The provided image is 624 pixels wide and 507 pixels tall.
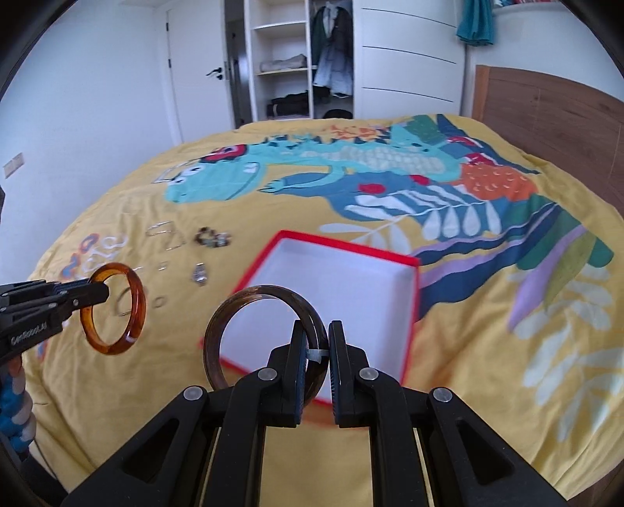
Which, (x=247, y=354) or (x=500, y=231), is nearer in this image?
(x=247, y=354)

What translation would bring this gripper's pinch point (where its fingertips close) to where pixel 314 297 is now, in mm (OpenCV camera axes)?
(-5, 4, 180)

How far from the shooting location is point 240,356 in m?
0.250

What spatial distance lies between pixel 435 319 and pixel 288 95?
5.751 feet

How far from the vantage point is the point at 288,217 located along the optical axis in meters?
0.437

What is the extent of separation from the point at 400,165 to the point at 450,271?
411mm

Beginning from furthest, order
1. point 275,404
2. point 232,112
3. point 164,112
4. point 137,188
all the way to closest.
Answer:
point 164,112, point 232,112, point 137,188, point 275,404

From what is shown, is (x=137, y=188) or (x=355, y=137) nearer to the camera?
(x=137, y=188)

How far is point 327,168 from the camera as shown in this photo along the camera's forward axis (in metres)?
0.594

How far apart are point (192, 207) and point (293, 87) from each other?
1.577 metres

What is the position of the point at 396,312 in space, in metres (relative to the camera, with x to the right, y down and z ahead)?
(0.096, 0.056, 0.281)

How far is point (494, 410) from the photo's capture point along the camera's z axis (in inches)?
6.70

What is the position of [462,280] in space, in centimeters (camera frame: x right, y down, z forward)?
(21.1, 2.1, 30.4)

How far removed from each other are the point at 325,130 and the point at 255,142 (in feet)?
1.043

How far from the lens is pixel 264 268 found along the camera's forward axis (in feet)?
1.074

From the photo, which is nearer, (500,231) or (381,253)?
(381,253)

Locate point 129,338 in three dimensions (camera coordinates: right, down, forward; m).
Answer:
(-0.128, 0.049, 0.122)

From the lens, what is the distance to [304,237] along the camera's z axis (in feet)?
1.140

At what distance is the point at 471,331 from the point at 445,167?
54.5cm

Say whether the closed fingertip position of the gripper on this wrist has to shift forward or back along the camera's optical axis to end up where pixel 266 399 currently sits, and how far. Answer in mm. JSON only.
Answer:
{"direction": "back", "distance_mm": 62}

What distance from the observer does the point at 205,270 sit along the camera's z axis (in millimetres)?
357

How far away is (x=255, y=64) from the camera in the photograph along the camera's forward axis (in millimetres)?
1141

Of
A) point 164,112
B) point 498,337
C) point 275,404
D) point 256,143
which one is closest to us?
point 275,404

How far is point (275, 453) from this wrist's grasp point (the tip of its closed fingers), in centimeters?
14.2

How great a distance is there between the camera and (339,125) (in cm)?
100.5

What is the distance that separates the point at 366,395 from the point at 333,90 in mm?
1663

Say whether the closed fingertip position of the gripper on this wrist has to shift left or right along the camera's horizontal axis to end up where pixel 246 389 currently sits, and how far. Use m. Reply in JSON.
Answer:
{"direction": "left", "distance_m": 0.023}
